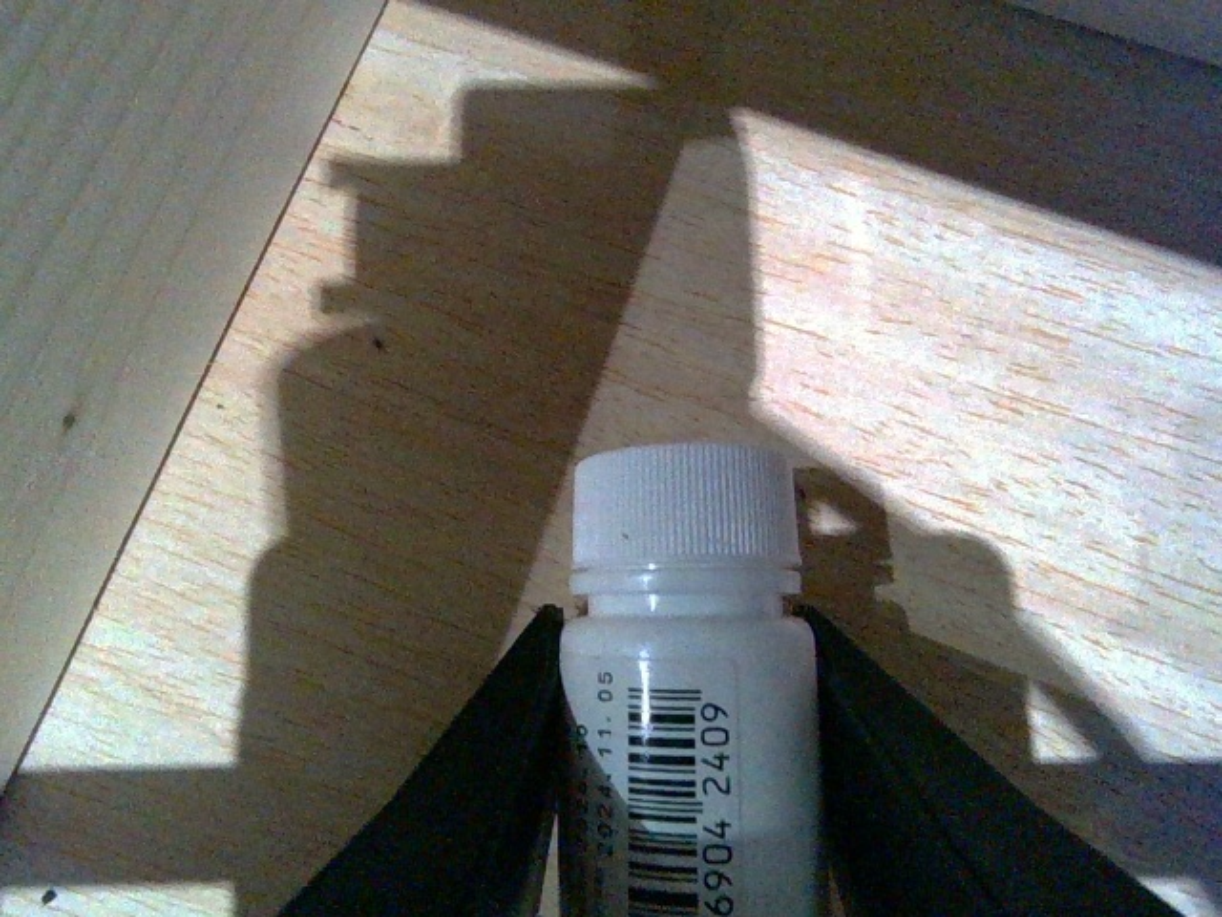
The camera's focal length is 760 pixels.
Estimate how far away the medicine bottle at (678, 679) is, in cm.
8.4
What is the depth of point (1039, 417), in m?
0.12
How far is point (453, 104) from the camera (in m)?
0.13
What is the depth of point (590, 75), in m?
0.13
